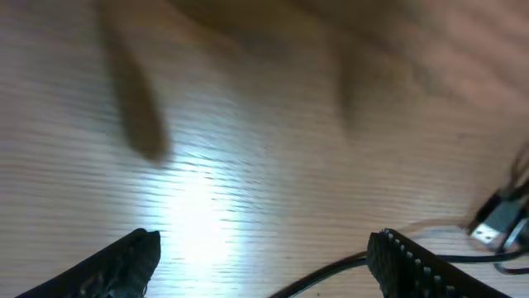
The off-center distance of the black plug at (493, 225) from the gripper centerline is 6 in right.
The approach depth from the fingertips to the black plug at (493, 225) is about 3 in.
